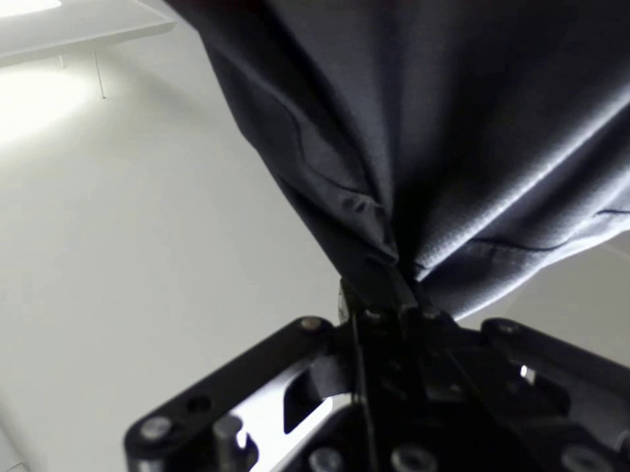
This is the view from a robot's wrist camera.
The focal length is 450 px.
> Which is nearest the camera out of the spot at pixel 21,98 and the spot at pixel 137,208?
the spot at pixel 137,208
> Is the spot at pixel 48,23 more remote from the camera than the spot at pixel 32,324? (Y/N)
Y
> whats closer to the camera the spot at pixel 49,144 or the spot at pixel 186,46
the spot at pixel 49,144
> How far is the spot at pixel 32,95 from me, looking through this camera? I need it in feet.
approximately 7.5 ft
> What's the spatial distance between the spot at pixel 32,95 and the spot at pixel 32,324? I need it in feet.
approximately 5.0 ft
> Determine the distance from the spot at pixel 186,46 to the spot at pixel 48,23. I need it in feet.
approximately 3.8 ft
